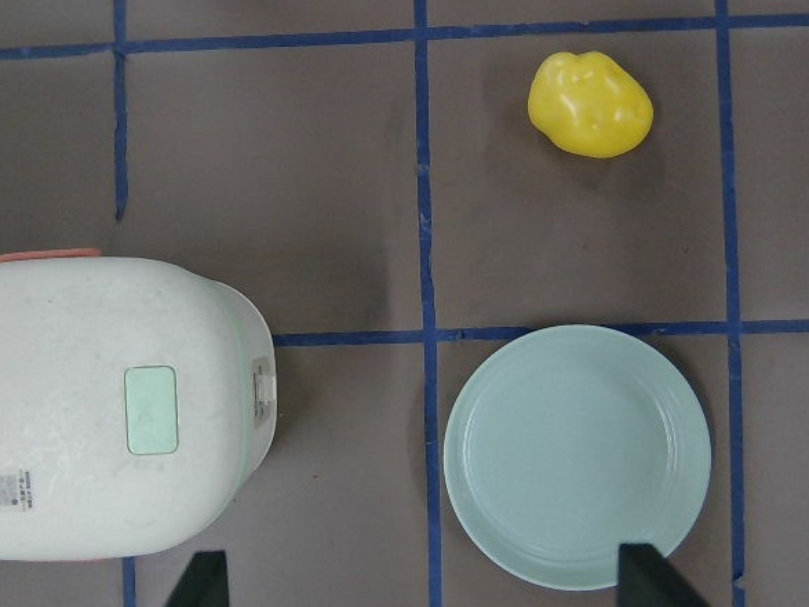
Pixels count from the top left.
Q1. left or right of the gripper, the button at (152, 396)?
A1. left

